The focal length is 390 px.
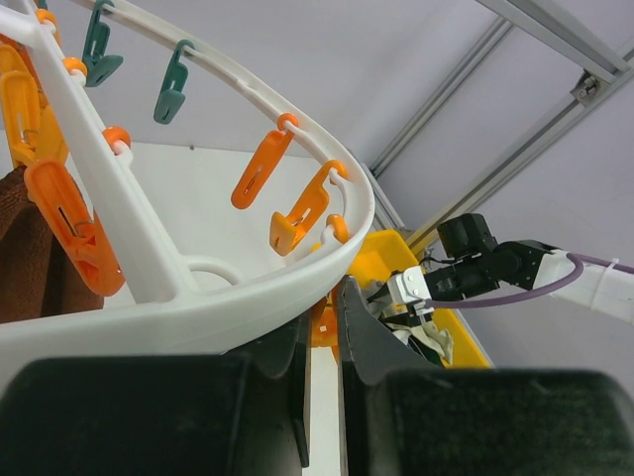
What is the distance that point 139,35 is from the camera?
518 mm

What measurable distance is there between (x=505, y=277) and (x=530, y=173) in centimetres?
36.8

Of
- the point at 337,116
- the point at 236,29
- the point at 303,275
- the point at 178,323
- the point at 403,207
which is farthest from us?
the point at 403,207

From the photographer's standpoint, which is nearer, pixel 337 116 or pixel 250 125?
pixel 250 125

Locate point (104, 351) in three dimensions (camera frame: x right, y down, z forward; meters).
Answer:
(-0.041, 0.021, 0.072)

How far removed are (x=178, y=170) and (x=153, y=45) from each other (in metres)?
0.204

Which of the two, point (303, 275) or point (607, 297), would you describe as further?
point (607, 297)

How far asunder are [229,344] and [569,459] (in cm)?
6.9

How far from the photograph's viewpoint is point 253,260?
2.106ft

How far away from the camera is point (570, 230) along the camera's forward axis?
735mm

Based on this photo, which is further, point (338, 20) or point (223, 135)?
point (223, 135)

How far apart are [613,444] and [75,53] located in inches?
24.72

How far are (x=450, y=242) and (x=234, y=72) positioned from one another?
461 millimetres

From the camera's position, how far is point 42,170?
13.8 centimetres

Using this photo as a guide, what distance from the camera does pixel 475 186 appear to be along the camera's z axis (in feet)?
2.324

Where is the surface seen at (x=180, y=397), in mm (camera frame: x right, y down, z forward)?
(-13, 14, 34)

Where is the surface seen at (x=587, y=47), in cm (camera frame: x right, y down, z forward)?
(30.0, -21.6, 43.2)

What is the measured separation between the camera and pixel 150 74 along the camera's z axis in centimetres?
57.1

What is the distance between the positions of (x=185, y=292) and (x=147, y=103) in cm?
62.4

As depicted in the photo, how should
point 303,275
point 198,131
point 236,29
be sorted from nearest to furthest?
point 303,275 → point 236,29 → point 198,131

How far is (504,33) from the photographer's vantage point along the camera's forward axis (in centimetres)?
80.7

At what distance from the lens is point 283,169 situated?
83.7 centimetres

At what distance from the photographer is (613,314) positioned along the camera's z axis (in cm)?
44.1
